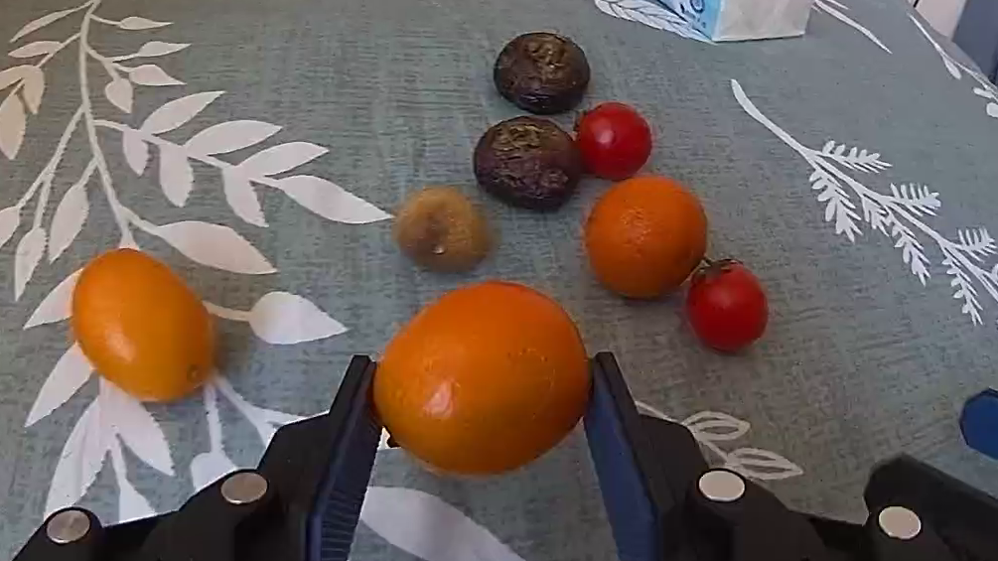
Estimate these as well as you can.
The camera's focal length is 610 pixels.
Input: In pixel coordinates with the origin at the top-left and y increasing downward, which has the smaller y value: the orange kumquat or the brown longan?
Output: the brown longan
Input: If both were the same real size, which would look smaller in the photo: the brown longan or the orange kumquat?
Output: the brown longan
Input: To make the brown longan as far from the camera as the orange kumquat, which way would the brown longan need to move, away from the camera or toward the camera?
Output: toward the camera
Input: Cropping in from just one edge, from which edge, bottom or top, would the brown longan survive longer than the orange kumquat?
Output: bottom
